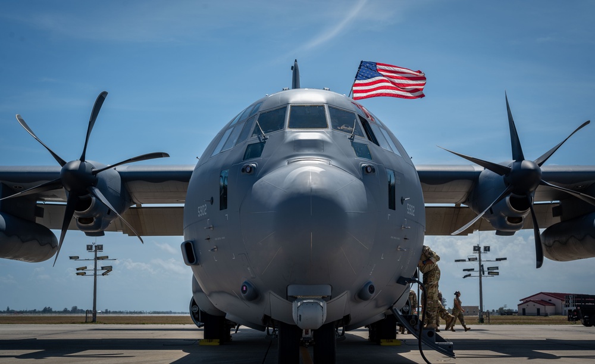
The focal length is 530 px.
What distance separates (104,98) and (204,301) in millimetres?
6443

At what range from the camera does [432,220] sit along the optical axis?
17672 mm

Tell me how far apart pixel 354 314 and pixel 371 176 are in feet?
6.16

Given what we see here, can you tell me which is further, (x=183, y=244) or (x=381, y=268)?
(x=183, y=244)

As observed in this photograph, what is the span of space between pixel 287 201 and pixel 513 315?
7519 centimetres

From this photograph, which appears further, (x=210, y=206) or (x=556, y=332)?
(x=556, y=332)

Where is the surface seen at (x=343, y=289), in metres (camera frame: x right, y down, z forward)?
(0.56, 1.32, 6.53)

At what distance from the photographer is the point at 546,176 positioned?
1427 centimetres

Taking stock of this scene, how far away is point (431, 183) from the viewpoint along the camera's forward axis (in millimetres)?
14641

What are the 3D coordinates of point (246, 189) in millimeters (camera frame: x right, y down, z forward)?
(-668, 94, 7008)

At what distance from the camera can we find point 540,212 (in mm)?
17375

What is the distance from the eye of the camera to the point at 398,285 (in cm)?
783

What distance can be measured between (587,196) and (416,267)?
5.79 m

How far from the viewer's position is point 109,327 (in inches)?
968

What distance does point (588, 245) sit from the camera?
540 inches

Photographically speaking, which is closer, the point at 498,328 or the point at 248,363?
the point at 248,363

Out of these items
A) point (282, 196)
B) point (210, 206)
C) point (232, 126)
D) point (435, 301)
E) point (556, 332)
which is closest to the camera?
point (282, 196)

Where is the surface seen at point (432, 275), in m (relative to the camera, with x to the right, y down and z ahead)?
(3.94, 2.72, 15.55)

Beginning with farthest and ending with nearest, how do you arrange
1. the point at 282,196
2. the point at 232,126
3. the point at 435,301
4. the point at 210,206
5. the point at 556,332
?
the point at 556,332 > the point at 435,301 > the point at 232,126 > the point at 210,206 > the point at 282,196

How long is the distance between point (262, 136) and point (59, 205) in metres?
11.5

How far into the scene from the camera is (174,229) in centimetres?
1847

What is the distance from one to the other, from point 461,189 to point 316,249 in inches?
391

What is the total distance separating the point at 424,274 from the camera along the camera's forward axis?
1537 cm
